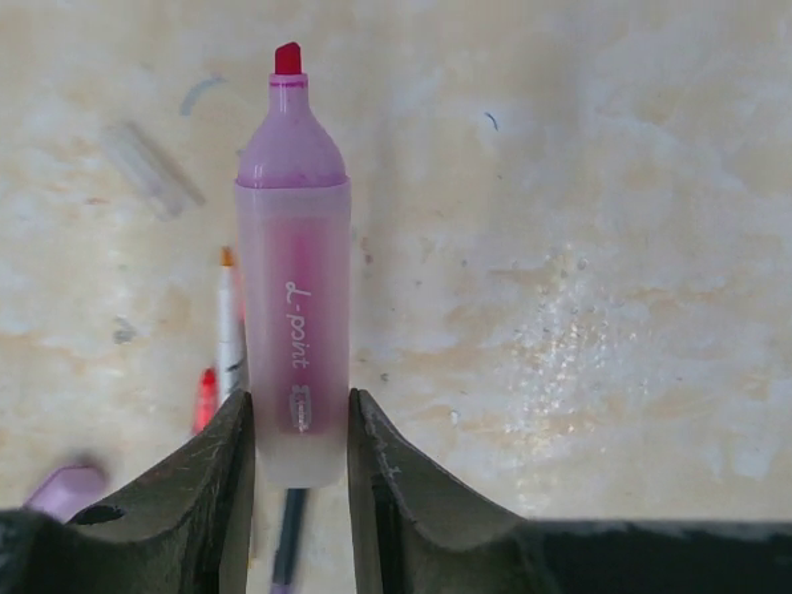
To slip past the lilac pen cap @ 75,484 without contact, should the gripper travel along the left or right part of the frame?
Answer:
Right
Pulling the lilac pen cap @ 75,484 to centre it in the picture: is the leading edge its right or left side?
Answer:
Right
